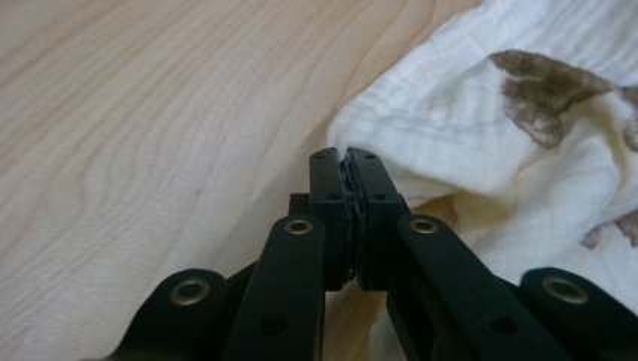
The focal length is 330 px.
> What's the spatial distance between the surface at (528, 137) and the cloth at (452, 119)?
(1) 28.4 centimeters (2) 3.2 centimeters (3) 13.7 centimeters (4) 6.6 centimeters
(2)
> So which is further, the surface at (372, 271) or the cloth at (452, 119)?
(1) the surface at (372, 271) (2) the cloth at (452, 119)
(2)
> Given the surface at (637, 131) and the surface at (50, 316), return the one closer to the camera.
(1) the surface at (50, 316) (2) the surface at (637, 131)
(1)
